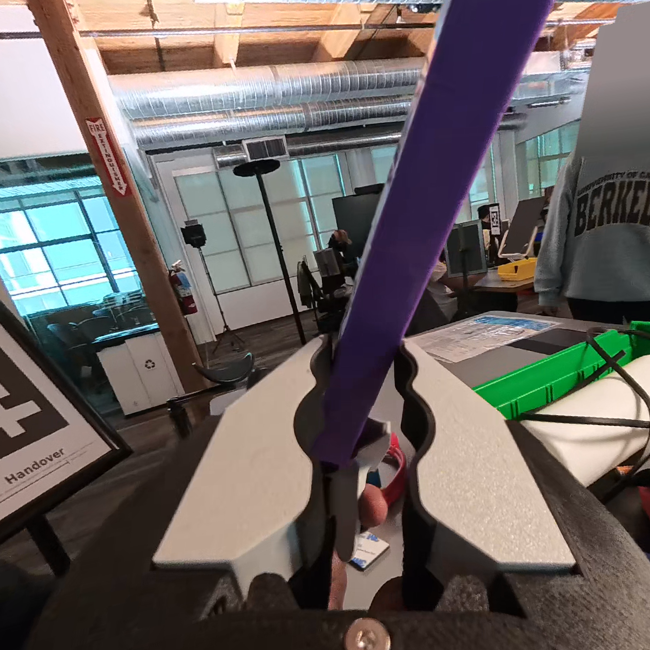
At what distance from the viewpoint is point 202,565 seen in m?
0.061

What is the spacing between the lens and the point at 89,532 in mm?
2039

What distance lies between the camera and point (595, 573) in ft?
0.176

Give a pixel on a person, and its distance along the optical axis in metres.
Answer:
(620, 257), 0.974 metres

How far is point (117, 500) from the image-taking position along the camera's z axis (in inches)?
91.03

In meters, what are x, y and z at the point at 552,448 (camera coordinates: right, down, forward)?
(0.180, 0.097, 0.271)

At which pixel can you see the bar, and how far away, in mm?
(430, 141), 97 mm

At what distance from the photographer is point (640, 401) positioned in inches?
11.69

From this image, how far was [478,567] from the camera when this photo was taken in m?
0.057

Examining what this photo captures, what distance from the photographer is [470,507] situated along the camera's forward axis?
0.219 ft

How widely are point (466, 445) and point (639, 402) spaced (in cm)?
32.4

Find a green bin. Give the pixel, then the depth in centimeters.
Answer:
(556, 380), 35.5 centimeters

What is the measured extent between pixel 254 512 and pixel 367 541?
0.951 ft

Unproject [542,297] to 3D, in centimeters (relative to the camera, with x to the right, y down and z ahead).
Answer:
(76.5, -8.9, 128.4)

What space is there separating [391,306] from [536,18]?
7.1cm

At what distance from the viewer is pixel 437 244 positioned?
0.356 feet
